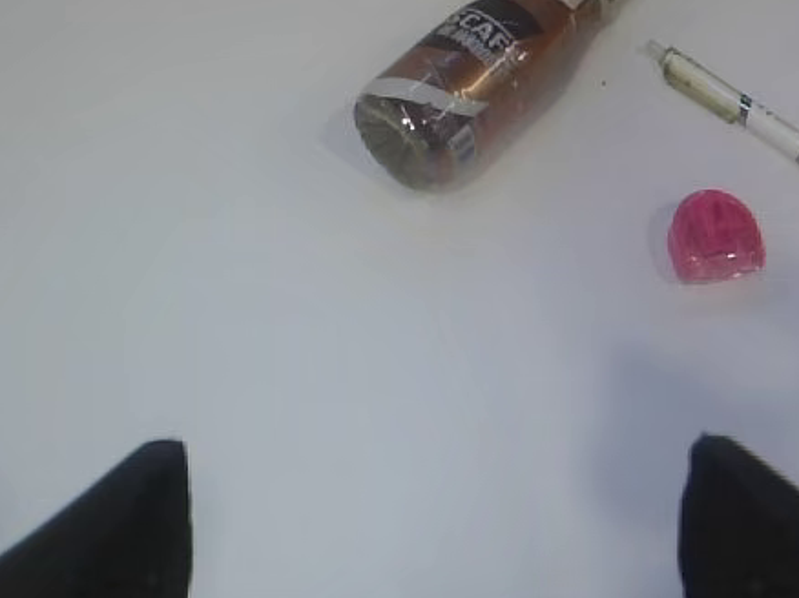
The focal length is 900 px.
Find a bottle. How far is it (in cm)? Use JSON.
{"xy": [435, 117], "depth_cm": 39.5}
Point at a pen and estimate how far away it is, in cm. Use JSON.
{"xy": [690, 77], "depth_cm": 44.9}
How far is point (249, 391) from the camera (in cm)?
40.6
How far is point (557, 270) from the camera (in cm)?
41.9
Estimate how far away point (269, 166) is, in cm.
45.9
